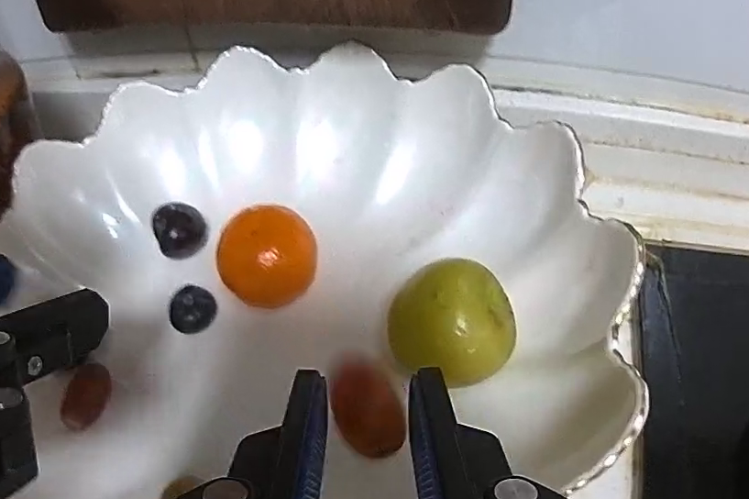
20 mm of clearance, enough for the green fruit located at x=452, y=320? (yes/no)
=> No
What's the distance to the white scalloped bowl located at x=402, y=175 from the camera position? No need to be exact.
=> Roughly 28 cm from the viewpoint.
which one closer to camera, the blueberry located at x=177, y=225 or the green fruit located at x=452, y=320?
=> It's the green fruit.
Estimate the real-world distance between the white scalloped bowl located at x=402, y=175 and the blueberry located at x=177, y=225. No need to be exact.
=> I'd say 11 cm.
